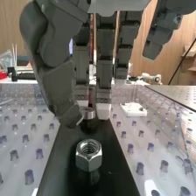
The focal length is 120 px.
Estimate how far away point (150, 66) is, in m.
2.727
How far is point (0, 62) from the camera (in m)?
0.952
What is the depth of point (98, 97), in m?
0.149
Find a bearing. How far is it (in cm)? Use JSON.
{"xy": [88, 113], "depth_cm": 14.4}
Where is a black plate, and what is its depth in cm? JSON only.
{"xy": [115, 164], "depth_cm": 9.9}
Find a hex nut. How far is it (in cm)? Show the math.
Position in the image: (88, 155)
Endpoints: (75, 155), (101, 155)
Size in pixels = 101 − 75 = 26 px
Physical size ≈ 1.8 cm
Distance from the camera = focal length × physical size / size in pixels = 120 × 1.8 / 26 = 8.3 cm
